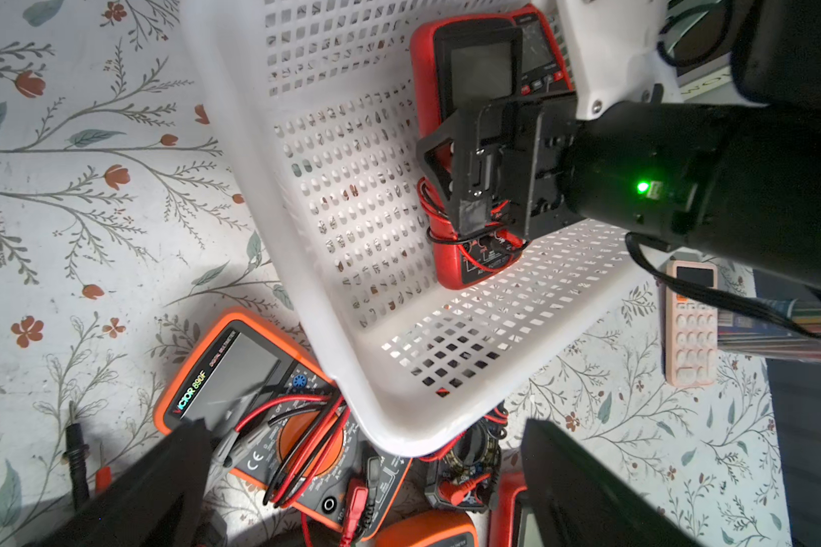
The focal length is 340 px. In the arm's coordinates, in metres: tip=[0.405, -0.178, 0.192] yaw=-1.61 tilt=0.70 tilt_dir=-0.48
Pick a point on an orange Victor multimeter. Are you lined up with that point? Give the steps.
Orange Victor multimeter: at (246, 366)
Going straight down, the gripper lands at: (292, 362)
Error right in the picture ≈ -0.028 m
Error up in the picture ≈ -0.001 m
Picture right, in the arm's axes = (cos(yaw), sin(yaw)) = (cos(-1.61), sin(-1.61)) = (-0.039, -0.999)
Picture up, in the arm's axes = (-sin(yaw), cos(yaw)) = (0.999, -0.039)
Move = error right × picture right + error up × picture up = -0.028 × (-0.039, -0.999) + (-0.001) × (0.999, -0.039) = (0.000, 0.028) m
Target = tip + move = (0.405, -0.178) + (0.000, 0.028) = (0.405, -0.150) m
Length of the move = √(0.000² + 0.028²) = 0.028 m
Lined up (within 0.02 m)? 0.028 ≥ 0.02, so no
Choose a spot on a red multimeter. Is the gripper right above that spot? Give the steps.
Red multimeter: at (479, 56)
Going straight down, the gripper lands at: (292, 362)
Error right in the picture ≈ 0.098 m
Error up in the picture ≈ 0.176 m
Picture right, in the arm's axes = (cos(yaw), sin(yaw)) = (cos(-1.61), sin(-1.61)) = (-0.039, -0.999)
Picture up, in the arm's axes = (-sin(yaw), cos(yaw)) = (0.999, -0.039)
Move = error right × picture right + error up × picture up = 0.098 × (-0.039, -0.999) + 0.176 × (0.999, -0.039) = (0.172, -0.105) m
Target = tip + move = (0.405, -0.178) + (0.172, -0.105) = (0.577, -0.283) m
Length of the move = √(0.172² + (-0.105)²) = 0.202 m
Lined up (within 0.02 m)? 0.202 ≥ 0.02, so no
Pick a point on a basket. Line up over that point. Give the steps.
Basket: at (299, 23)
Going straight down, the gripper lands at: (292, 362)
Error right in the picture ≈ -0.007 m, ignoring height (the point only appears right of the landing spot because of the viewpoint)
Error up in the picture ≈ 0.195 m
Picture right, in the arm's axes = (cos(yaw), sin(yaw)) = (cos(-1.61), sin(-1.61)) = (-0.039, -0.999)
Picture up, in the arm's axes = (-sin(yaw), cos(yaw)) = (0.999, -0.039)
Move = error right × picture right + error up × picture up = -0.007 × (-0.039, -0.999) + 0.195 × (0.999, -0.039) = (0.195, -0.001) m
Target = tip + move = (0.405, -0.178) + (0.195, -0.001) = (0.600, -0.179) m
Length of the move = √(0.195² + (-0.001)²) = 0.195 m
Lined up before the move (within 0.02 m)? 0.195 ≥ 0.02, so no
